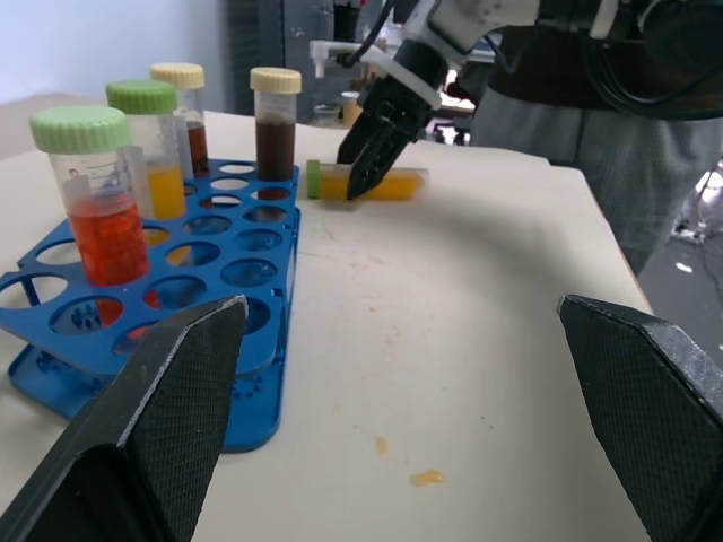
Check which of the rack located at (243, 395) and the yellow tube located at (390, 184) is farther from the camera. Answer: The yellow tube is deeper.
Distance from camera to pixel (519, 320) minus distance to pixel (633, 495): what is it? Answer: 20.8 cm farther.
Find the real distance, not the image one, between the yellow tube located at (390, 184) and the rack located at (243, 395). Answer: It comes to 27.4 cm.
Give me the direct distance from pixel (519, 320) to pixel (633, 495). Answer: I'd say 21.5 cm.
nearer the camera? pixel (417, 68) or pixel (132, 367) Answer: Pixel (132, 367) is closest.
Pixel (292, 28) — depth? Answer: 104.1 cm or so.
